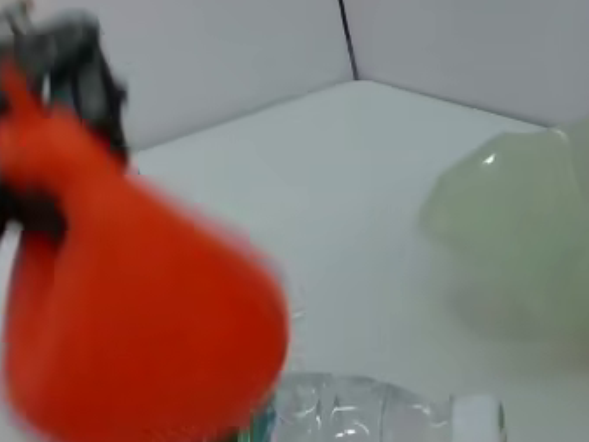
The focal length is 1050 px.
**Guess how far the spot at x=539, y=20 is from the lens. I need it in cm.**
76.5 centimetres

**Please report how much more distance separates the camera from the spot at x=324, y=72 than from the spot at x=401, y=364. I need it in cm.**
51.6 centimetres

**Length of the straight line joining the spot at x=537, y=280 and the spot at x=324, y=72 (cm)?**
52.0 centimetres

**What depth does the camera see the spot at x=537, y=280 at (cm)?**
55.8 centimetres

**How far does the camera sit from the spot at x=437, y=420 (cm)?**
39.5 centimetres

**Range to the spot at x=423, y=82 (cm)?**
94.3 centimetres

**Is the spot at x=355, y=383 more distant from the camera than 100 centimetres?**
nope

